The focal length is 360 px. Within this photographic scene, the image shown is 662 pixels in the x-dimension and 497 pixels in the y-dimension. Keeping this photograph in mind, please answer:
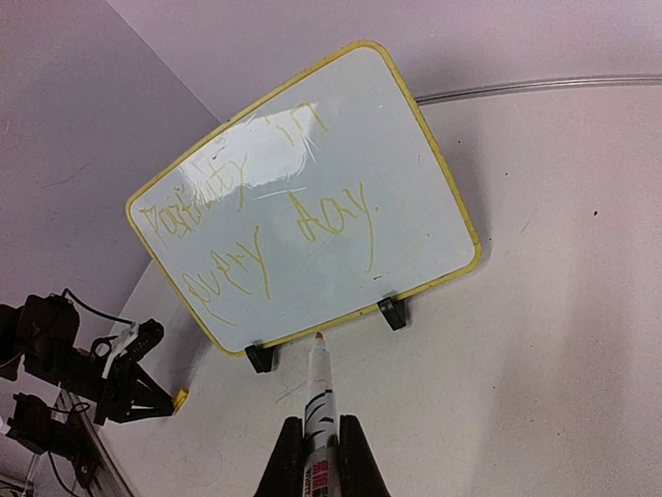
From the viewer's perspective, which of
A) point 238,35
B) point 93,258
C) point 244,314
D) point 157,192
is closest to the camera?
point 157,192

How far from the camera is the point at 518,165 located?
0.35m

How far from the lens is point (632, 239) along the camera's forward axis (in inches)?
9.02

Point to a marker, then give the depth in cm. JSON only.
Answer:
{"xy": [319, 399], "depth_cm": 10.4}

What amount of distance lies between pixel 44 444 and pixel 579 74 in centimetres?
101.3

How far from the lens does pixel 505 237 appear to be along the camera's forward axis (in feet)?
1.02

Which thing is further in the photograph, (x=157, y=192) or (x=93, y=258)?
(x=93, y=258)

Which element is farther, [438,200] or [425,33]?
[425,33]

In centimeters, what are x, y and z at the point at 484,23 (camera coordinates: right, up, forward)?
(22.6, 31.8, 39.6)

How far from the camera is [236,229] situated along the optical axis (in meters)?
0.32

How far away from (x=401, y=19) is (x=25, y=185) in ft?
2.51

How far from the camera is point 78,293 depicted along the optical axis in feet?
2.11

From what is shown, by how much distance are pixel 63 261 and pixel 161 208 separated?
1.633 ft

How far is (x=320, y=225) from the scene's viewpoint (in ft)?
0.99

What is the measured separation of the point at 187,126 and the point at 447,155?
0.67m

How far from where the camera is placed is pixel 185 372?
1.506 ft

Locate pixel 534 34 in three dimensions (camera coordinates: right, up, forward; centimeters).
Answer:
(29.1, 29.6, 37.0)

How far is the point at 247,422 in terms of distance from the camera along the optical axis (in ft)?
1.16
